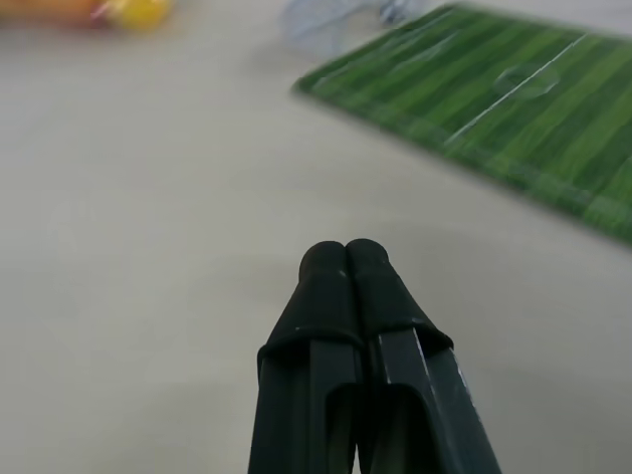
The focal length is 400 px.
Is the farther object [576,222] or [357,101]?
[357,101]

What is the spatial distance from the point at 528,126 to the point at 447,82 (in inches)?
2.76

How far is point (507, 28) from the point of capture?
12.93 inches

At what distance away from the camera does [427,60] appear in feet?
0.980

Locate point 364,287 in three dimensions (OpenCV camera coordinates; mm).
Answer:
(9, 9, 74)

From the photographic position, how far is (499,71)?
0.908ft

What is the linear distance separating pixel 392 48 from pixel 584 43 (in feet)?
0.466

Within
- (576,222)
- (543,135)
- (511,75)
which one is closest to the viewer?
(576,222)

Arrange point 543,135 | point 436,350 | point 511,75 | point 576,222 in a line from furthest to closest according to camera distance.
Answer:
point 511,75, point 543,135, point 576,222, point 436,350

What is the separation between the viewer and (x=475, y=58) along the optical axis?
29.4 cm

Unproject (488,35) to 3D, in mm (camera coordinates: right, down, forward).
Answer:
(141, -165, 321)

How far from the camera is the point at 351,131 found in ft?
0.793

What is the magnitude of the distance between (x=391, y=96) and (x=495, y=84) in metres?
0.070

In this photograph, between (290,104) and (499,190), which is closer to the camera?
(499,190)

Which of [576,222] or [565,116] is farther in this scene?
[565,116]

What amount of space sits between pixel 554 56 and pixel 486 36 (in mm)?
60

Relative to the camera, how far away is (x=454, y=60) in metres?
0.295

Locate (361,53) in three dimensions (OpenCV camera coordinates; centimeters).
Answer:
(3.6, -14.6, 31.5)

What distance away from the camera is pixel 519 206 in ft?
0.597

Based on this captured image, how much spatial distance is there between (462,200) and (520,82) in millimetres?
131

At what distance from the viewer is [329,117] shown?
0.254 m

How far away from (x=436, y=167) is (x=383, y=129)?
0.048 m

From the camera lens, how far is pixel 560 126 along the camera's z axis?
224 millimetres
